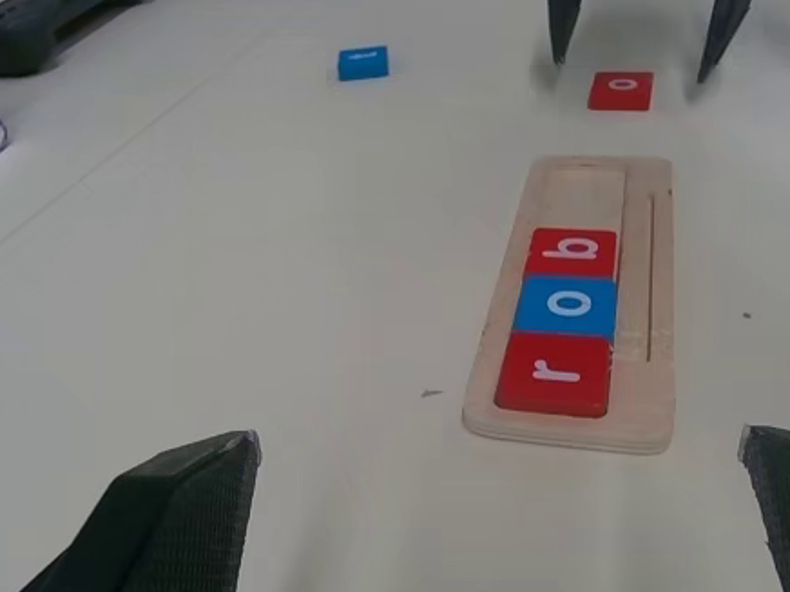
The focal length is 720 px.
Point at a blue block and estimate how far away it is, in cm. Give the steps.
Pixel: (573, 306)
Endpoints: (518, 301), (614, 310)
Size in pixels = √((614 − 518)² + (310 − 301)²) = 96 px
Real size ≈ 3.6 cm
Depth = focal length × real size / size in pixels = 720 × 3.6 / 96 = 27.0 cm
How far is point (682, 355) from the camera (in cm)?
26.1
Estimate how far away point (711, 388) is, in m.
0.248
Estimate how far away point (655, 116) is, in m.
0.406
